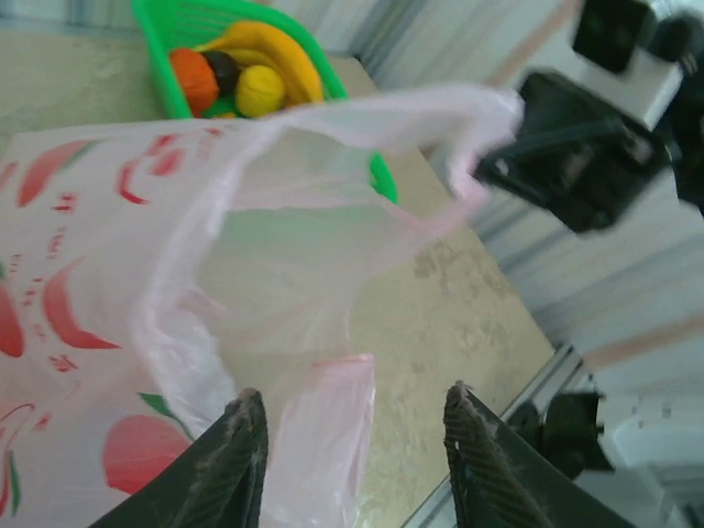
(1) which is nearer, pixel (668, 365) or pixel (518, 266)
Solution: Pixel (668, 365).
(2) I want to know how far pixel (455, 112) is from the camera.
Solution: 0.204 meters.
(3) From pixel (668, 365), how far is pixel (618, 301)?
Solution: 0.126 meters.
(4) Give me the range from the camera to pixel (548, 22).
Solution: 0.699 meters.
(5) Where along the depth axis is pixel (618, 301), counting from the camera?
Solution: 0.736 meters.
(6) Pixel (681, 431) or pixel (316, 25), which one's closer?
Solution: Pixel (681, 431).
